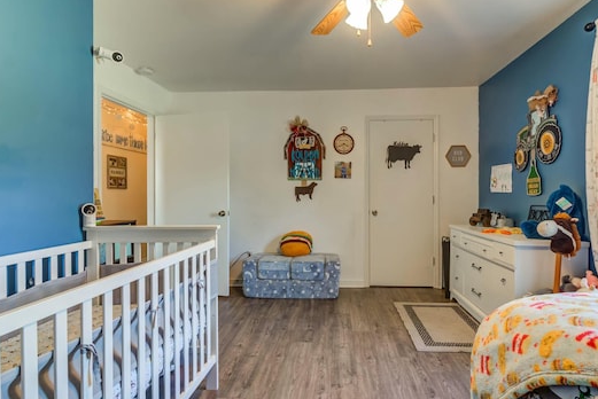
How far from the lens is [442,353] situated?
80.8 inches

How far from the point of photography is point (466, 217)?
138 inches

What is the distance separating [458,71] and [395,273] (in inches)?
89.1

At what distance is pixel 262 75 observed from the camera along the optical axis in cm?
327

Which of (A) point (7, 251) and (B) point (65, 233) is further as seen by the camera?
(B) point (65, 233)

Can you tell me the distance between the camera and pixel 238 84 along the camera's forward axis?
3576 mm

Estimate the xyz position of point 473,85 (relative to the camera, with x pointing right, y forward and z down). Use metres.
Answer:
(1.98, 3.44, -1.29)

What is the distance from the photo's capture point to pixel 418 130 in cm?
357

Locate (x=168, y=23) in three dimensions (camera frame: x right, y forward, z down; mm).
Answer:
(-922, 2360, -1259)

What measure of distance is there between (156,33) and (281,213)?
210 cm

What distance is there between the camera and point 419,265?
357cm

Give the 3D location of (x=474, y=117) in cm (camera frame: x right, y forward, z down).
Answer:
(203, 349, -94)

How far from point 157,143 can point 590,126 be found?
378 centimetres

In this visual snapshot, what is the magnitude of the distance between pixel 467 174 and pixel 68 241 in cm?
367

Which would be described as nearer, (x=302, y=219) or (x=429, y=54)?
(x=429, y=54)

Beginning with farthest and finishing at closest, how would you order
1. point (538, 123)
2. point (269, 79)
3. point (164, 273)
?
point (269, 79) → point (538, 123) → point (164, 273)

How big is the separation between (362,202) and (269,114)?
1.51 m

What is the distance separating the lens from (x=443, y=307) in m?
2.89

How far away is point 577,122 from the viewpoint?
196cm

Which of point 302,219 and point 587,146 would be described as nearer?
point 587,146

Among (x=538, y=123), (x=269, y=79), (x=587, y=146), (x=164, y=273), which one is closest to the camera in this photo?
(x=164, y=273)

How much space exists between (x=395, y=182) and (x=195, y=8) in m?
2.54

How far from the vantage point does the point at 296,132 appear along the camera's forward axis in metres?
3.70
